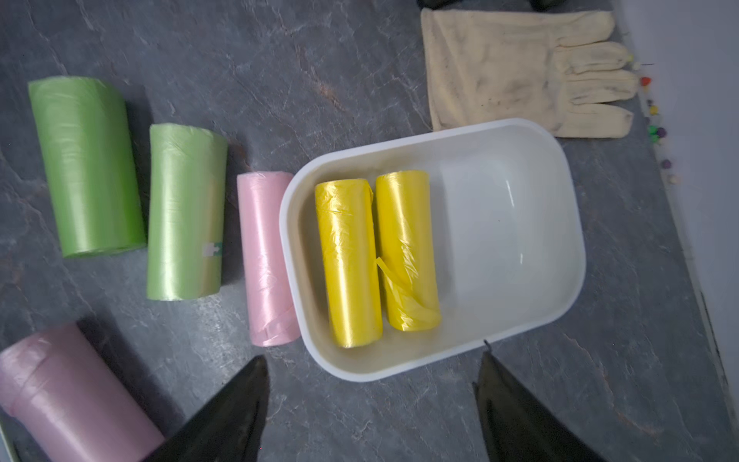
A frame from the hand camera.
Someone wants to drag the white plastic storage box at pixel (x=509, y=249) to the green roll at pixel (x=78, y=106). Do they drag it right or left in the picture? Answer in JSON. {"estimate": "left"}
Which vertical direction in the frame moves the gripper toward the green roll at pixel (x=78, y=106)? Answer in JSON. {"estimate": "up"}
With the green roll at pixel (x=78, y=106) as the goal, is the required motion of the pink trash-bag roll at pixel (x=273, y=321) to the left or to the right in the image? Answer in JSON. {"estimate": "left"}
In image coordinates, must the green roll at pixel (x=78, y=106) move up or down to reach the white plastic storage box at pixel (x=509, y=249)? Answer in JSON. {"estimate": "down"}
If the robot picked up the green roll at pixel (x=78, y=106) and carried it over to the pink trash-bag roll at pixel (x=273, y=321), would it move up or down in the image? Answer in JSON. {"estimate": "down"}
